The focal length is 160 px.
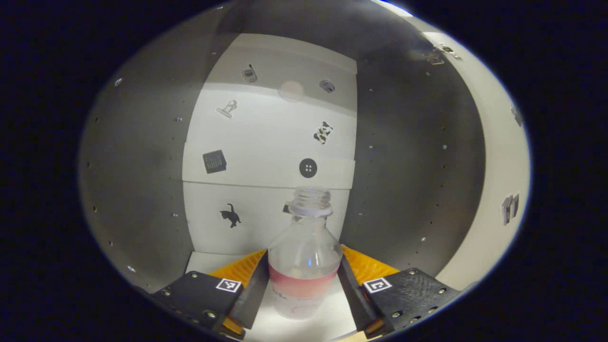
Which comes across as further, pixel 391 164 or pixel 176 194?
pixel 391 164

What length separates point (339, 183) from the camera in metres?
0.344

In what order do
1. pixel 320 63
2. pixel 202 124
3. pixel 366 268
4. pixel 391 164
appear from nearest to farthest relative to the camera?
pixel 366 268 → pixel 202 124 → pixel 391 164 → pixel 320 63

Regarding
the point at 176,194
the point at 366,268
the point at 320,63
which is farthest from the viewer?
the point at 320,63

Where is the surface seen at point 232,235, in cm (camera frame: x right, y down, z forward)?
(-14.2, 14.1, 25.9)

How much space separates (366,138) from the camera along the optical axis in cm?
32.6

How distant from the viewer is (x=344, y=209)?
0.364m

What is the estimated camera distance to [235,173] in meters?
0.255

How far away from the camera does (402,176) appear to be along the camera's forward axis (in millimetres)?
233

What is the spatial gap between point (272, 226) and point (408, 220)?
0.261 m

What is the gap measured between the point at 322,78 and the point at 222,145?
29.7 cm

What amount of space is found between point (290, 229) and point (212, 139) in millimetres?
229

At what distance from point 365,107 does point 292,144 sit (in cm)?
21.9

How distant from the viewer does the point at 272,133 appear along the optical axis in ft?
0.908

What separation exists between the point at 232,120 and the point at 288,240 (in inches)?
9.81

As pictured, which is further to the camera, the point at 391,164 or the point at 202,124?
the point at 391,164

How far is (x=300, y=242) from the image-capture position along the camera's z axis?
0.330 feet

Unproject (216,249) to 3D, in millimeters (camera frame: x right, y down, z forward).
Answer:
(-182, 183, 248)

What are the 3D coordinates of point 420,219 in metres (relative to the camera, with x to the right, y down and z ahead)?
(0.195, 0.087, 0.186)

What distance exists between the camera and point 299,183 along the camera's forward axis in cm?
30.4

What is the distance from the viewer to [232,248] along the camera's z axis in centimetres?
26.1

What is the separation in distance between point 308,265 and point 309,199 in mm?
56

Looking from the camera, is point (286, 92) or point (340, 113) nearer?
point (286, 92)
